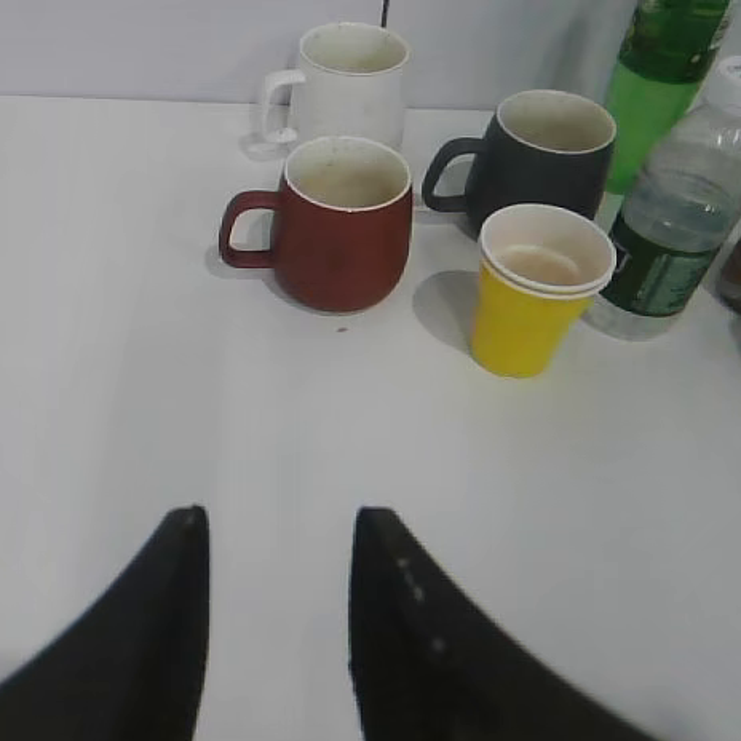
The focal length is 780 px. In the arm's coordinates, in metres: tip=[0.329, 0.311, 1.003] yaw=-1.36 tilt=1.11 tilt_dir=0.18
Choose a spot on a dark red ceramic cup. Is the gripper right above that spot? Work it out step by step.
Dark red ceramic cup: at (360, 259)
Where the gripper would land: below the picture
Gap right in the picture: about 0.065 m
Gap up in the picture: about 0.297 m
Picture right, in the arm's axes = (cos(yaw), sin(yaw)) = (cos(-1.36), sin(-1.36)) = (0.209, -0.978)
Picture up, in the arm's axes = (-sin(yaw), cos(yaw)) = (0.978, 0.209)
Move = gap right * picture right + gap up * picture up = 0.065 * (0.209, -0.978) + 0.297 * (0.978, 0.209) = (0.304, -0.001) m
Goal = tip + move = (0.329, 0.311) + (0.304, -0.001) = (0.633, 0.310) m
Length of the move = sqrt(0.304^2 + (-0.001)^2) = 0.304 m
Lined up (within 0.02 m)? 0.304 >= 0.02, so no
